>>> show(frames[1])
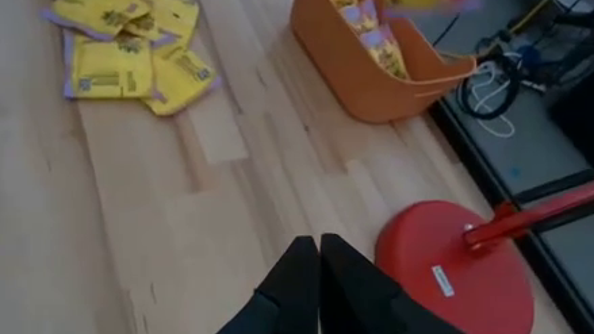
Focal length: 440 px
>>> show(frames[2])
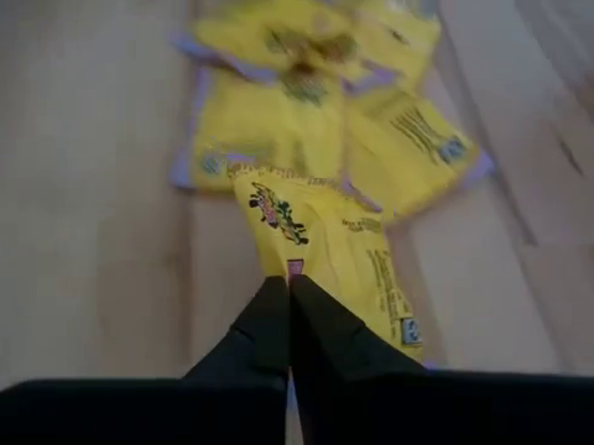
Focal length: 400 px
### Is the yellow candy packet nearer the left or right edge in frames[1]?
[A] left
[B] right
A

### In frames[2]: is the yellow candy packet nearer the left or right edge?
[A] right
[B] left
A

